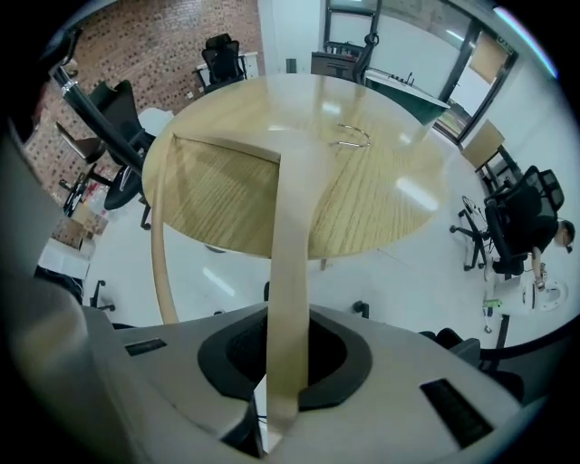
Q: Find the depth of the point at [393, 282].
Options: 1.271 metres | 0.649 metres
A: 1.271 metres
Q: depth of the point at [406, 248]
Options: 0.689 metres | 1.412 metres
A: 1.412 metres
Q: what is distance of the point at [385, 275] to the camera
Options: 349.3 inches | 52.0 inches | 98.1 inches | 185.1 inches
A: 52.0 inches
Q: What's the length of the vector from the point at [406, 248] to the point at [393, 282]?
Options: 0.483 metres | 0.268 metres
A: 0.483 metres
